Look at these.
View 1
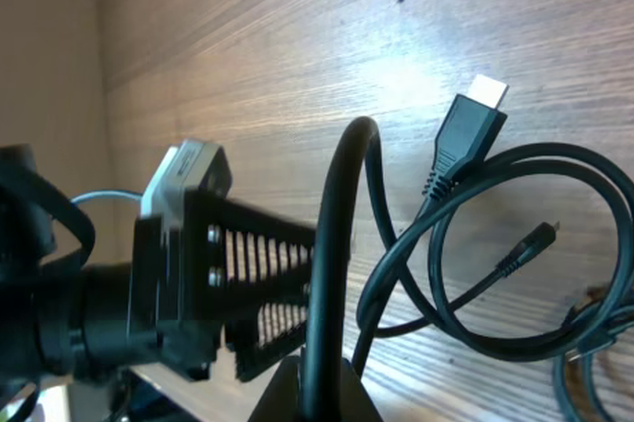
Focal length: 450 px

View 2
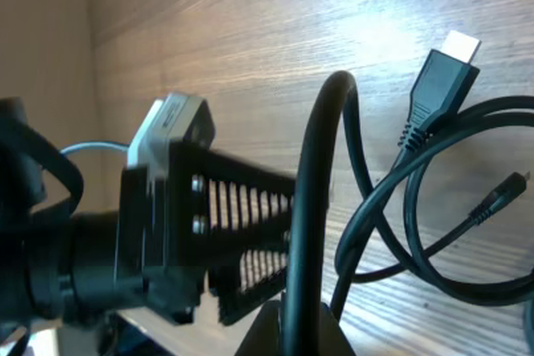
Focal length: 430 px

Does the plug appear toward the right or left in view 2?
right
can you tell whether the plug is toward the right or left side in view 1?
right
